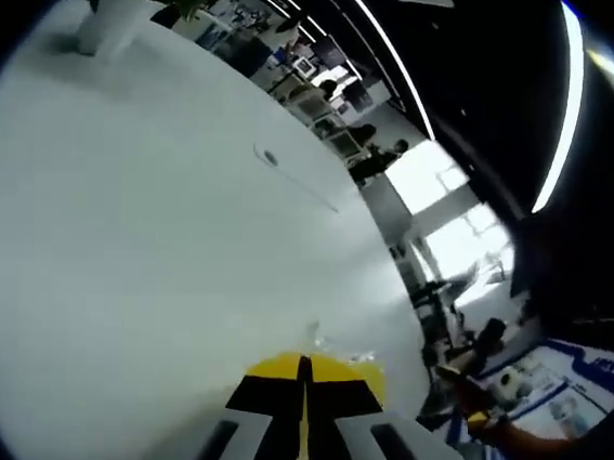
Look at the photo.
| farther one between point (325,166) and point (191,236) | point (325,166) |
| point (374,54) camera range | 4.15 m |
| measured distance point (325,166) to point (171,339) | 0.79 m |
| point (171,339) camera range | 0.13 m |
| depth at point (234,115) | 0.44 m |
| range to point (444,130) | 3.90 m |
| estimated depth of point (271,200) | 0.37 m |
